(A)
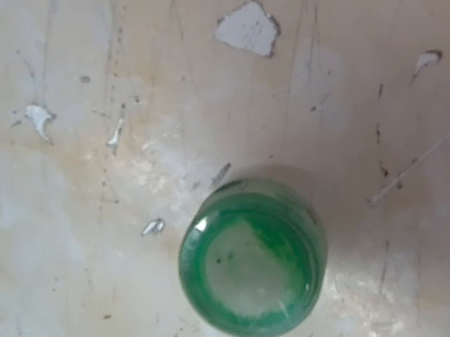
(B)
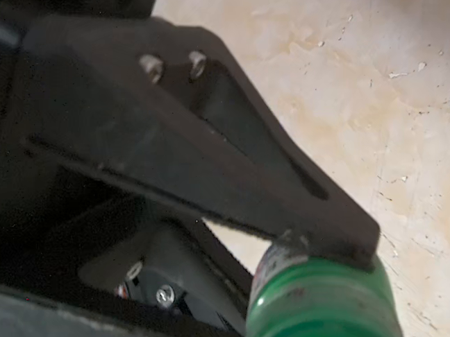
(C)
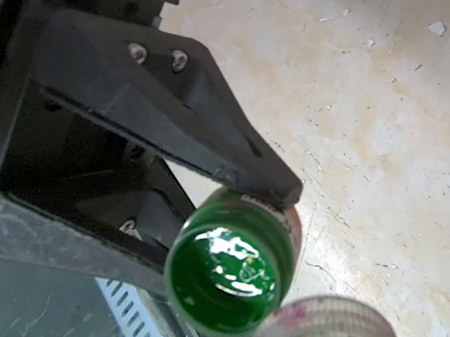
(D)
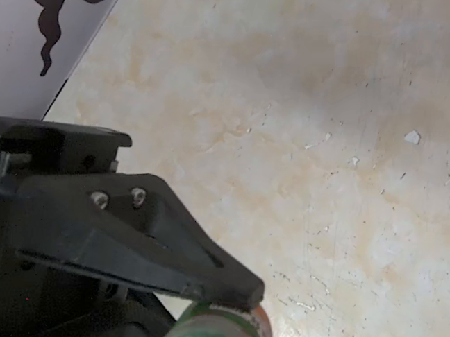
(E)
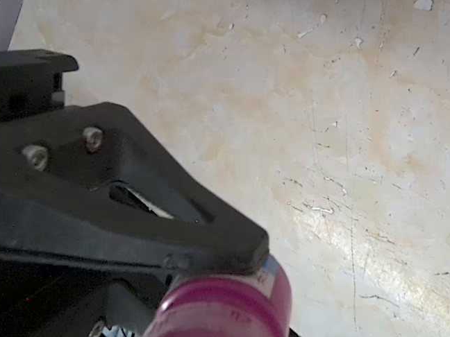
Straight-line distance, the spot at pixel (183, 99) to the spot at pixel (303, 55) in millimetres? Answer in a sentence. My estimate is 128 millimetres.
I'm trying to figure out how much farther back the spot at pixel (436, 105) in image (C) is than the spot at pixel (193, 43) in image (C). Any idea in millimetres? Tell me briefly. Around 156 millimetres deeper.
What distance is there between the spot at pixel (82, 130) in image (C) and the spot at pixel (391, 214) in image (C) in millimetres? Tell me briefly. Best guess: 259 millimetres.
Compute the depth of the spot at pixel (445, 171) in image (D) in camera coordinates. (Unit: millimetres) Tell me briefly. Roughly 363 millimetres.
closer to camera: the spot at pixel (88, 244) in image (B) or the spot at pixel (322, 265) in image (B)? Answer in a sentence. That would be the spot at pixel (322, 265) in image (B).
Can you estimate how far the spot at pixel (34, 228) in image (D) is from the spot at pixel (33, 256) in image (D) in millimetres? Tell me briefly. Somewhere around 8 millimetres.
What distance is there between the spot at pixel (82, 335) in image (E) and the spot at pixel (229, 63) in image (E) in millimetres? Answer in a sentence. They're about 283 millimetres apart.
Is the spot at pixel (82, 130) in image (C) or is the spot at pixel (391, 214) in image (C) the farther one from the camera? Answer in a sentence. The spot at pixel (391, 214) in image (C) is farther.
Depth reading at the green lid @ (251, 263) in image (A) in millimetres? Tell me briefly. Maybe 108 millimetres.
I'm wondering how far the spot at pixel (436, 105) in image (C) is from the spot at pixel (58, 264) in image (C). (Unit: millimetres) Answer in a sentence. It comes to 287 millimetres.
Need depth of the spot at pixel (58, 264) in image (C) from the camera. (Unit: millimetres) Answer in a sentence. It's roughly 154 millimetres from the lens.
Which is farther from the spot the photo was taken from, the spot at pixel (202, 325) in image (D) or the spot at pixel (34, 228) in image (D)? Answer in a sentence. The spot at pixel (34, 228) in image (D) is further away.
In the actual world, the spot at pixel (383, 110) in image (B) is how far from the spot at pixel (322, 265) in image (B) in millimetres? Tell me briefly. roughly 265 millimetres
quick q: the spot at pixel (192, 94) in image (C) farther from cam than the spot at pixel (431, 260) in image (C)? No.
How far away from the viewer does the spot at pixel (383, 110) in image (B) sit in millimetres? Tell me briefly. Looks like 337 millimetres.
